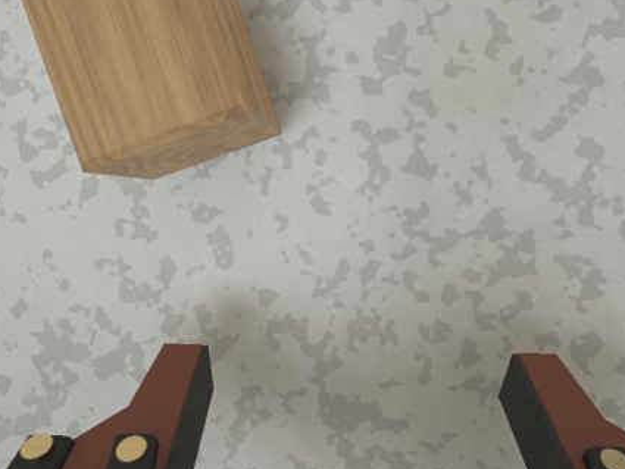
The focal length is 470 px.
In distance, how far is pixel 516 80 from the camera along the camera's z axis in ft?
0.371

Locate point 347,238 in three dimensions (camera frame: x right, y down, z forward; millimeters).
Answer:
(9, 1, 119)

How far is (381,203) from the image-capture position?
0.118m

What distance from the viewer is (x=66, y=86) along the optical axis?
87 millimetres

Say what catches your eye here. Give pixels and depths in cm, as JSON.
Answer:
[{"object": "block", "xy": [150, 63], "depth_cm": 8.5}]

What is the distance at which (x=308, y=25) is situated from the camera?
11.6 cm

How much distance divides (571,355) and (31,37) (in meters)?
0.159

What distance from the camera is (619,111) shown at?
0.112m

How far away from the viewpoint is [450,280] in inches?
4.64

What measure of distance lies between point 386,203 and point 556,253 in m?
0.043

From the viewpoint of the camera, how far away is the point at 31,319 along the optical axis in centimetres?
12.8

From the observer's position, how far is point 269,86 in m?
0.118

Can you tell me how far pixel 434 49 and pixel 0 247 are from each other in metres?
0.124

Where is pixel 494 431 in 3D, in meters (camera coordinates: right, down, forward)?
(0.046, 0.050, 0.120)

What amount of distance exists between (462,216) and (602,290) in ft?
0.125
